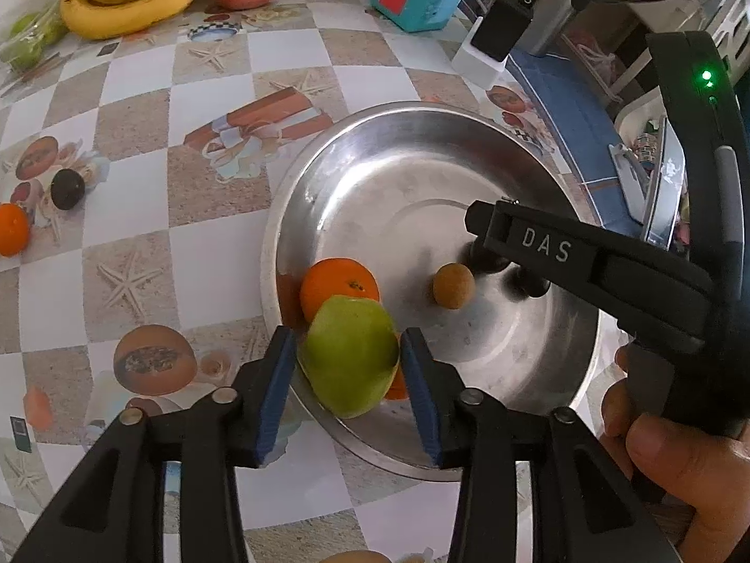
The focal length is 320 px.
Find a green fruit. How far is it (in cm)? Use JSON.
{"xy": [349, 355], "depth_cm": 10.4}
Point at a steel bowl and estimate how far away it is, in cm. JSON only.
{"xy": [381, 191], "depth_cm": 20.9}
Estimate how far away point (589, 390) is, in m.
0.19
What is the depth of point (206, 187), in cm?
18.9
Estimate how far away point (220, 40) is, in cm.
23.2
